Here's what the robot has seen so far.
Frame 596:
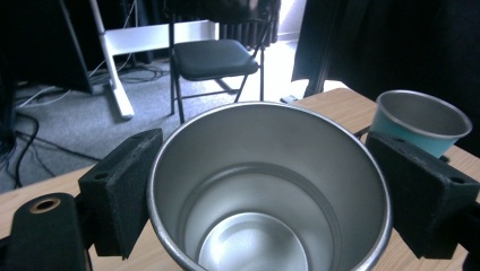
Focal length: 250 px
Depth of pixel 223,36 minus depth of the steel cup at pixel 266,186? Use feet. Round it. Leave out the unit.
7
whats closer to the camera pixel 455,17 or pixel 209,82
pixel 455,17
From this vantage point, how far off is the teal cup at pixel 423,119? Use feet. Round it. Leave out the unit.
1
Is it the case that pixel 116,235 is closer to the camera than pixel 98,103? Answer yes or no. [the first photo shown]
yes
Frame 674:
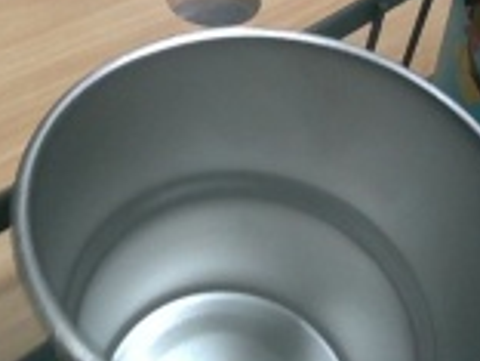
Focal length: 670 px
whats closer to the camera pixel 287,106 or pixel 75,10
pixel 287,106
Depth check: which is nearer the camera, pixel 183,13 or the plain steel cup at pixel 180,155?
plain steel cup at pixel 180,155
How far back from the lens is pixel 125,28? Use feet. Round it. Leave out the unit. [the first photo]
5
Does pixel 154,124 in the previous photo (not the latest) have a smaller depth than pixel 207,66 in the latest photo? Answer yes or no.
no
